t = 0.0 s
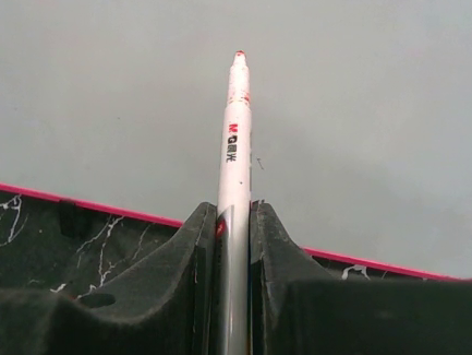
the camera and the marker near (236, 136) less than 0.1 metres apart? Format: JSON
{"result": false}
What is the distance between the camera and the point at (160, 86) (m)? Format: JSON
{"result_m": 0.312}
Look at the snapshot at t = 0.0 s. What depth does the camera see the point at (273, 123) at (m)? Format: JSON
{"result_m": 0.309}
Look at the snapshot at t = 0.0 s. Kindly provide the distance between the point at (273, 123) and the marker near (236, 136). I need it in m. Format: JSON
{"result_m": 0.159}
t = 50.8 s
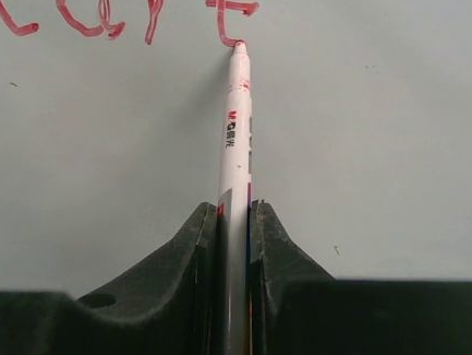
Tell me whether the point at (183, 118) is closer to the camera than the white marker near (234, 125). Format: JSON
{"result": false}
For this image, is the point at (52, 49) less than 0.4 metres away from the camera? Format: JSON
{"result": true}
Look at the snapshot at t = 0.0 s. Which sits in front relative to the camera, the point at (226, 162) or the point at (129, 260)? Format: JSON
{"result": "point at (226, 162)"}
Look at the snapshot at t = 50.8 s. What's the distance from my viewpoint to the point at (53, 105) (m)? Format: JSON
{"result_m": 0.201}
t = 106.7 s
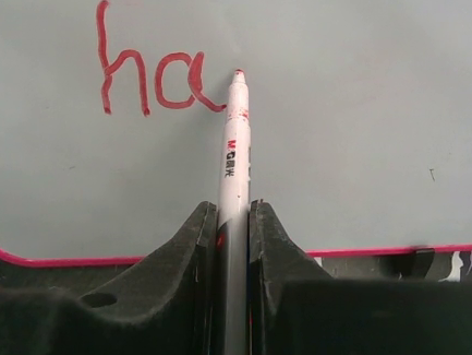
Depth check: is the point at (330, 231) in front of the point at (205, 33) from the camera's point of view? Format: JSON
{"result": false}
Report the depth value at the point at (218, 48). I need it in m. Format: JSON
{"result_m": 0.186}
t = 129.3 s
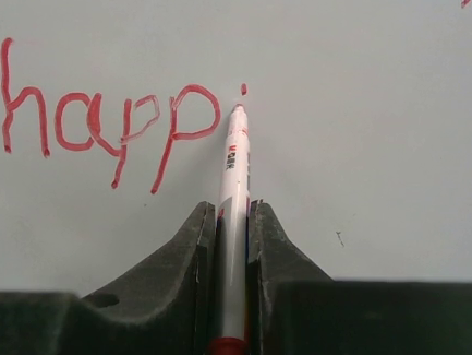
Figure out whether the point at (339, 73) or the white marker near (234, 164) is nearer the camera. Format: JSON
{"result": "white marker near (234, 164)"}
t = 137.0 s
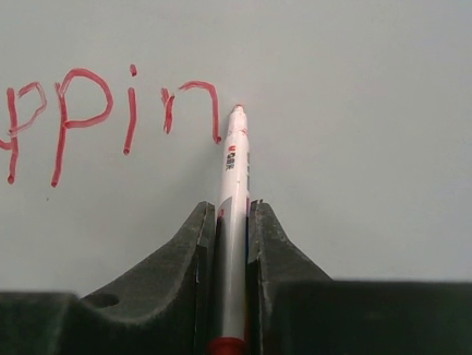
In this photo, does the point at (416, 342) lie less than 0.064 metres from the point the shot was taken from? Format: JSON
{"result": true}
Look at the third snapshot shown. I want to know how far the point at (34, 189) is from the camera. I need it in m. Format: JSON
{"result_m": 0.231}
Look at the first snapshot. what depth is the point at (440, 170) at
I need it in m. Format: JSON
{"result_m": 0.302}
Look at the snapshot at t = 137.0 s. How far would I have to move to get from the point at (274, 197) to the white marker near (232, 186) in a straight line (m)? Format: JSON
{"result_m": 0.075}
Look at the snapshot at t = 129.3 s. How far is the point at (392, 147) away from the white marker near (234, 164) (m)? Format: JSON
{"result_m": 0.094}
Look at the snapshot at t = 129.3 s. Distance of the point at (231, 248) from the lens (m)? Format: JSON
{"result_m": 0.131}
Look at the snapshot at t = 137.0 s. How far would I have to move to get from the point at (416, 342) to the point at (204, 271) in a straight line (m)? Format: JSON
{"result_m": 0.077}
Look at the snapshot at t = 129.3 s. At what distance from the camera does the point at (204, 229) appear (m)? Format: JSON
{"result_m": 0.121}
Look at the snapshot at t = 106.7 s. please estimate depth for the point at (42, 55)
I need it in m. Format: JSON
{"result_m": 0.182}
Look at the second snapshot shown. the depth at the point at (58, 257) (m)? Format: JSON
{"result_m": 0.265}
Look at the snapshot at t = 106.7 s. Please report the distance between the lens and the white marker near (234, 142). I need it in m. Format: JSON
{"result_m": 0.165}
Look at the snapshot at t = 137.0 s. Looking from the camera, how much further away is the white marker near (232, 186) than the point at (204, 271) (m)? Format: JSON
{"result_m": 0.057}
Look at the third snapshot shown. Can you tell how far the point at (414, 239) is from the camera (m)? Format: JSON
{"result_m": 0.289}
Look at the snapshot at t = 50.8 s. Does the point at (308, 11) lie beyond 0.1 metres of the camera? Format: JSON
{"result": true}
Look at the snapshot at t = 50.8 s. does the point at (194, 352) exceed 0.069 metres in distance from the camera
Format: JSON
{"result": true}
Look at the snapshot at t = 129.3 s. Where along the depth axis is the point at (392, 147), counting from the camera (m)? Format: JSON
{"result_m": 0.228}
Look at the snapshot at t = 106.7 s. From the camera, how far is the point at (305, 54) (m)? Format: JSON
{"result_m": 0.191}
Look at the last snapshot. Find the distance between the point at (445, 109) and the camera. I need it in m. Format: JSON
{"result_m": 0.221}
